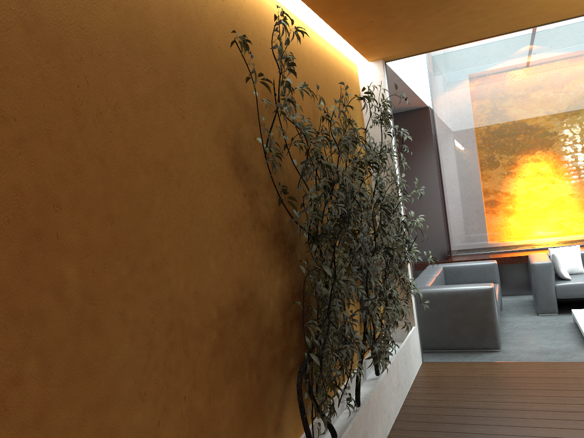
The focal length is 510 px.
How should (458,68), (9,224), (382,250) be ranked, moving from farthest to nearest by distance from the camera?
1. (458,68)
2. (382,250)
3. (9,224)

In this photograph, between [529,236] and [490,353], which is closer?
[490,353]

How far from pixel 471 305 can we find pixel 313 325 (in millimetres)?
3202

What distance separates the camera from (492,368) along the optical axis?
4.59 metres

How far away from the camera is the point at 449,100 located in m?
8.13

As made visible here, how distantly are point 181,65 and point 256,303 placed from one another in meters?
1.17

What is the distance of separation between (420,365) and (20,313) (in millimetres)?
4260

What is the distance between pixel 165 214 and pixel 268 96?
1273mm

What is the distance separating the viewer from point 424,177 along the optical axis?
311 inches

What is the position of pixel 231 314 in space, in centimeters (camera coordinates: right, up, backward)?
(-27, -43, -229)

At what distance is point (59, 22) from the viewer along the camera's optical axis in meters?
1.56

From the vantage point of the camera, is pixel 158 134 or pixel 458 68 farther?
pixel 458 68

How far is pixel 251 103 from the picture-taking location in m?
2.72

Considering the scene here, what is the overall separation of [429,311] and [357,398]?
2108 millimetres

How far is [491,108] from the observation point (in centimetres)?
790

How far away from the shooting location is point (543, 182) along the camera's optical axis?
25.2 feet

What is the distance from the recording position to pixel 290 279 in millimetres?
2932

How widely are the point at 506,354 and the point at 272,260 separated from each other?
3.31m

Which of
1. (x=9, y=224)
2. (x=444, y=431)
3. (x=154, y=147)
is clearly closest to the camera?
(x=9, y=224)

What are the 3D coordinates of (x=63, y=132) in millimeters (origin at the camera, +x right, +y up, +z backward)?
(-688, 260, -1523)

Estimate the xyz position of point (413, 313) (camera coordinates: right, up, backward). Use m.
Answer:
(1.18, -0.92, -4.90)

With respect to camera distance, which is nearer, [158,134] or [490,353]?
[158,134]

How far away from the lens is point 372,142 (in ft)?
14.7
